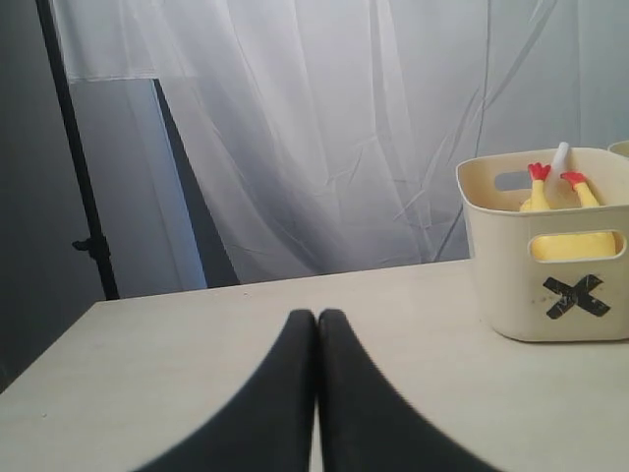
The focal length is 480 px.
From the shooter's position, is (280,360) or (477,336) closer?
(280,360)

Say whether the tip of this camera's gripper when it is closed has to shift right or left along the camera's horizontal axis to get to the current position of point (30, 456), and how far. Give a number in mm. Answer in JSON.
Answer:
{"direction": "left", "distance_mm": 258}

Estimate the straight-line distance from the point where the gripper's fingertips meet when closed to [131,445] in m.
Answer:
0.398

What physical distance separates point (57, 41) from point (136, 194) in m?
0.305

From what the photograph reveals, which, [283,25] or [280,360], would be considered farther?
[283,25]

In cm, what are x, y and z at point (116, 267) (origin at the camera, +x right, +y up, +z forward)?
(-41.6, -11.4, 102.8)

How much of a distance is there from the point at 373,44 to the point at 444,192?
0.270 meters

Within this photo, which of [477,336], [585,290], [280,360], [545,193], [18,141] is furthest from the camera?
[18,141]

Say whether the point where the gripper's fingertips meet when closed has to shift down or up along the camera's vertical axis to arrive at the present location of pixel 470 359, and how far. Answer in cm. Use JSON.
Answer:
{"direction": "down", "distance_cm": 11.1}

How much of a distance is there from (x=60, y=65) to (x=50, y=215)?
12.61 inches

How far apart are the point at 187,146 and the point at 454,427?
2.264ft

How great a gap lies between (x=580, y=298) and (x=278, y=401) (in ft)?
1.505

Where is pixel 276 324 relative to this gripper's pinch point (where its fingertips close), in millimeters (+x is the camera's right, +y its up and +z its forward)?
(-47, -105, 479)

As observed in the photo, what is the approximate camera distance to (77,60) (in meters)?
0.844

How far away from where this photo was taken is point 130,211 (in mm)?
987

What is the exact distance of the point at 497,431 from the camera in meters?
0.390

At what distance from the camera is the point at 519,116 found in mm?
769

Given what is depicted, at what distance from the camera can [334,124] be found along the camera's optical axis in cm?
81.6

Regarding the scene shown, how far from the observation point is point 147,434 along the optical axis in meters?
0.448

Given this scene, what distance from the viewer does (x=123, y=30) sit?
847 millimetres

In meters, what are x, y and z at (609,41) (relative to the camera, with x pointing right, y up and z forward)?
(0.438, 0.254, 0.722)

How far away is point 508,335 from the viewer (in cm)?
49.7

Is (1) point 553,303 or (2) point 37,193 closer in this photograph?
(1) point 553,303

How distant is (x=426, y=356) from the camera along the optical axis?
0.494m

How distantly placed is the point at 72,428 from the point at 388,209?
0.572 meters

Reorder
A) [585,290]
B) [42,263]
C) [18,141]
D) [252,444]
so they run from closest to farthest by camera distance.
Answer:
[252,444] → [585,290] → [18,141] → [42,263]

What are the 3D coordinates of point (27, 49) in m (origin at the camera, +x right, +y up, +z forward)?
(-0.509, 0.292, 0.870)
